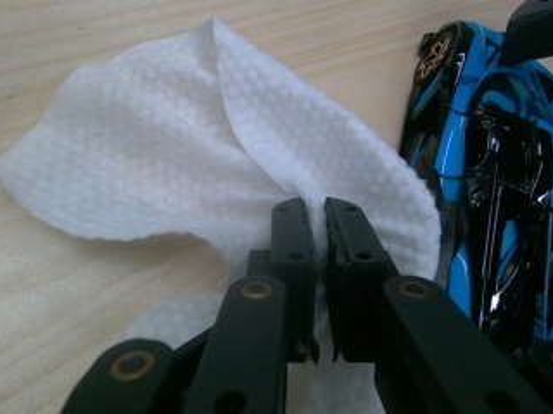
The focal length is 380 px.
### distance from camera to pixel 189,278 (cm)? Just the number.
10.0

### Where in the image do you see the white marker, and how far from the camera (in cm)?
not in the image

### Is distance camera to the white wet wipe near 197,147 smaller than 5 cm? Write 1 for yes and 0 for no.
0

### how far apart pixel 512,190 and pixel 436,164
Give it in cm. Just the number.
2.2

